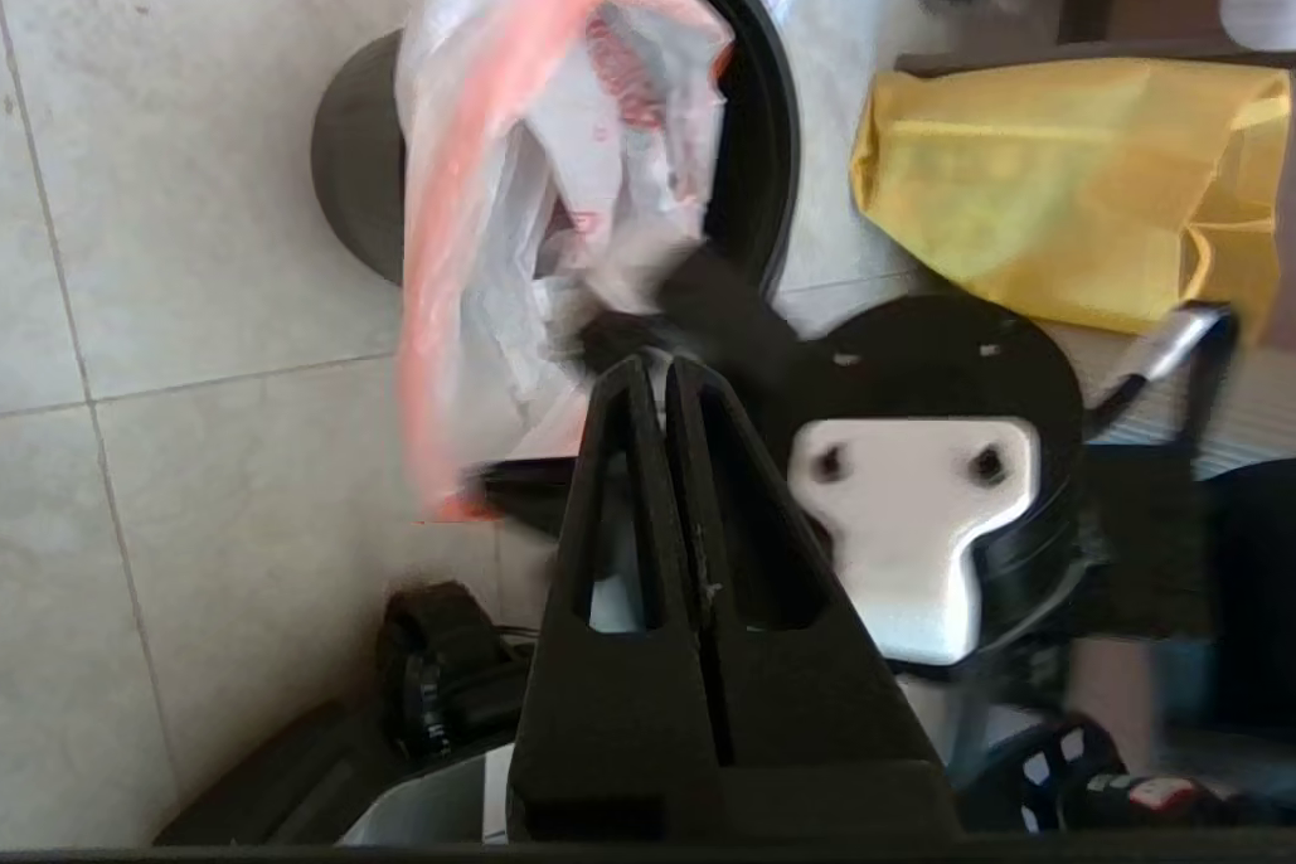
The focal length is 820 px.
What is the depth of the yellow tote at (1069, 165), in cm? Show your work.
Actual span ≈ 23.6 cm
Endpoints: (1060, 324), (1076, 61)
Span in pixels = sqrt((1076 - 1060)^2 + (324 - 61)^2) = 263 px
Distance = focal length * actual span / span in pixels = 820 * 23.6 / 263 = 73.6 cm
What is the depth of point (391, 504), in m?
0.715
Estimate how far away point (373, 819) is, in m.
0.489
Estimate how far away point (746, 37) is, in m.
0.457
